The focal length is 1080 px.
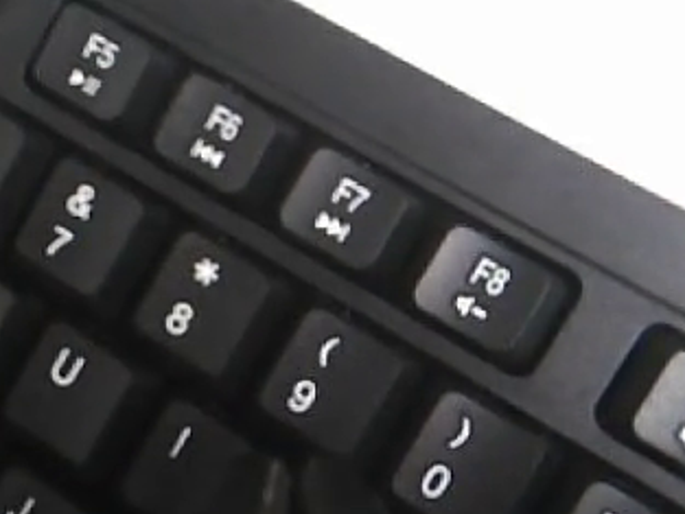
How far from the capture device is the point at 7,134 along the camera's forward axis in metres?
0.141

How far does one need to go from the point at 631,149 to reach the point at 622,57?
12mm

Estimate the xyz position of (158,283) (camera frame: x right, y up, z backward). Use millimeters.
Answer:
(-23, -3, -136)

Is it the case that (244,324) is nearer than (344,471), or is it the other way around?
(344,471)

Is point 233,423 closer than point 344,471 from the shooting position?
No

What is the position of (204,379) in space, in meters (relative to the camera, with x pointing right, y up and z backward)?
(-0.017, -0.015, -0.135)

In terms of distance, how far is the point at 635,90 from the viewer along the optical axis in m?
0.147

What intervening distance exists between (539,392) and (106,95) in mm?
66

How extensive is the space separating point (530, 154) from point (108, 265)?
0.180 feet

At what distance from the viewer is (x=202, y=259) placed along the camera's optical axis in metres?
0.135

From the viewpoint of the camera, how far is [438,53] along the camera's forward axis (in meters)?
0.151

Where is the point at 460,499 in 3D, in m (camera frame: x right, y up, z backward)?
(0.014, -0.029, -0.128)

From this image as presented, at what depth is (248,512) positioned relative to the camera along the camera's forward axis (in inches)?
3.88

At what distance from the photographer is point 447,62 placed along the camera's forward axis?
0.495ft

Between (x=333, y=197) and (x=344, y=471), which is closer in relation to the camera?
(x=344, y=471)

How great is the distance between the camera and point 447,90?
13.5 cm

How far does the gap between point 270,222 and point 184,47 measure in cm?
2.6

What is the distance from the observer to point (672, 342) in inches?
5.01

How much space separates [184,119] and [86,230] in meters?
0.019

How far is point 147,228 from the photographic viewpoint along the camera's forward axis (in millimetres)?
137
